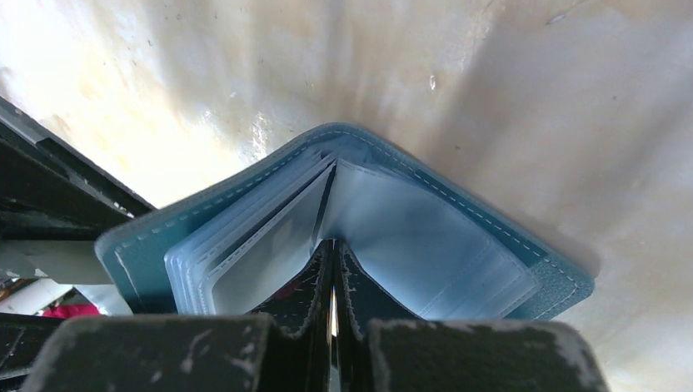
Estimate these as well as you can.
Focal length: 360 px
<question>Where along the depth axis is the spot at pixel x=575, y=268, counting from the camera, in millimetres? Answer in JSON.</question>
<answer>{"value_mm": 98}</answer>
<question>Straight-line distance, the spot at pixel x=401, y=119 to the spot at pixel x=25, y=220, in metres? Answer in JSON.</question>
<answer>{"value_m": 0.106}</answer>
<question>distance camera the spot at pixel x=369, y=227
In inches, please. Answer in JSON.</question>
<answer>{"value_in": 4.9}</answer>
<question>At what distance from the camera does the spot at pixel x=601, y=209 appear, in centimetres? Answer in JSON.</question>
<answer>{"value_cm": 8.7}</answer>
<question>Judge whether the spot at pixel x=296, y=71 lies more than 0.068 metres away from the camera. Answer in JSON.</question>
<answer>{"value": true}</answer>
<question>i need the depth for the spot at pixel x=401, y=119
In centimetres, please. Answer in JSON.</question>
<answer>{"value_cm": 10.5}</answer>
